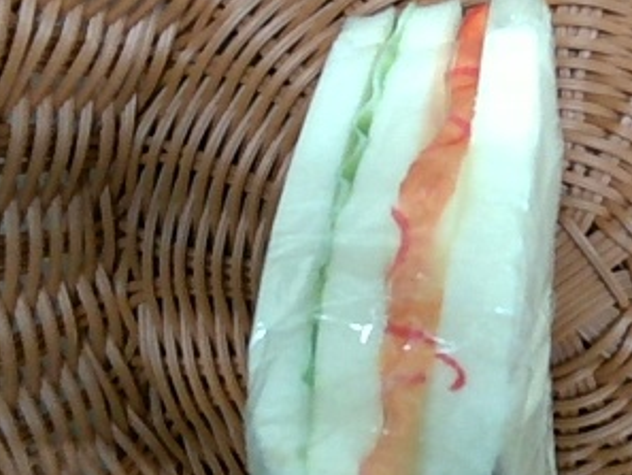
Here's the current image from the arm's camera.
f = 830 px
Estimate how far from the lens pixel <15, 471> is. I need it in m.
Estimated at 0.207 metres.
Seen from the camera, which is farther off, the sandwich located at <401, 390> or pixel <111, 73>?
Probably pixel <111, 73>.
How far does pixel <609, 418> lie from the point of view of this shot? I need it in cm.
About 20.7 centimetres from the camera.
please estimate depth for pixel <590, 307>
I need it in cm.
About 20.2 centimetres.
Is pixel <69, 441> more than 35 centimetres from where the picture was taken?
No
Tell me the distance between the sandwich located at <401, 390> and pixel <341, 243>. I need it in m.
About 0.029 metres.
